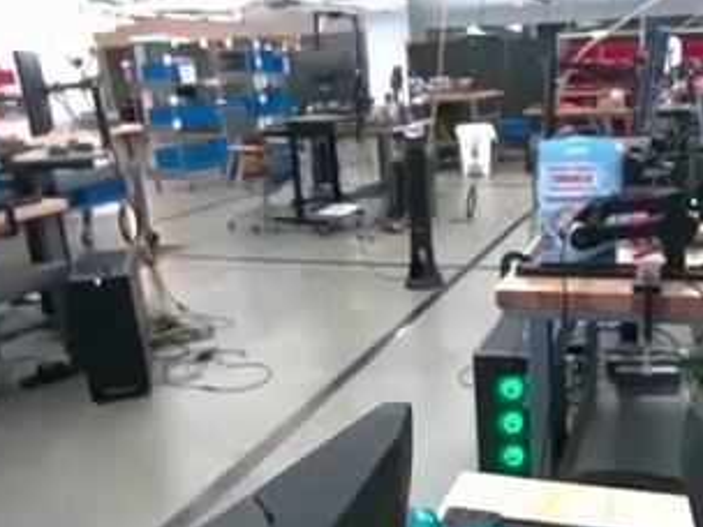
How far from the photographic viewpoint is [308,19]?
6173mm

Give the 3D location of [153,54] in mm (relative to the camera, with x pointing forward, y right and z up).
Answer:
(6099, -1444, 1569)

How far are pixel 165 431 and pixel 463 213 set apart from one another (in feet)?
12.316

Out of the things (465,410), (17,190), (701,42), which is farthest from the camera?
(701,42)

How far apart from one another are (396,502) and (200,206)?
23.172 feet

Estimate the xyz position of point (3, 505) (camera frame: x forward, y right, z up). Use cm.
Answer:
(270.4, -114.6, -81.4)

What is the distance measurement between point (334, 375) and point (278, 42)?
11.583ft

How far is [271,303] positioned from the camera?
15.398 feet

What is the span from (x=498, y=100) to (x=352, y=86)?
3.791 feet

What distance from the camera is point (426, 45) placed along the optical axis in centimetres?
604.7

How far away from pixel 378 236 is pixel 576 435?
397.9 cm

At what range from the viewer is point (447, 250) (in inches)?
217.37

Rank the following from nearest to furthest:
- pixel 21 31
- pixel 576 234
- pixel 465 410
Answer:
pixel 576 234, pixel 465 410, pixel 21 31

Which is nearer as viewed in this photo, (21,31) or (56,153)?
(56,153)

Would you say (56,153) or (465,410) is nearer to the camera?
(465,410)

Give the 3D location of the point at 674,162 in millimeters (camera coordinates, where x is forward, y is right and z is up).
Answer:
(1787, 806, 256)

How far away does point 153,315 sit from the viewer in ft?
14.686

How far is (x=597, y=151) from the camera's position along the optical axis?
5.977 ft

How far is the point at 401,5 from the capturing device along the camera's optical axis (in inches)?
238.32

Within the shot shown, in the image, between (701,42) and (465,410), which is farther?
(701,42)

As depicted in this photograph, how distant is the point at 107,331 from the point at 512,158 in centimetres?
387.9

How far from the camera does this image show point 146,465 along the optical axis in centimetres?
287.0

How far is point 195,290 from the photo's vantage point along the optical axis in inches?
201.56
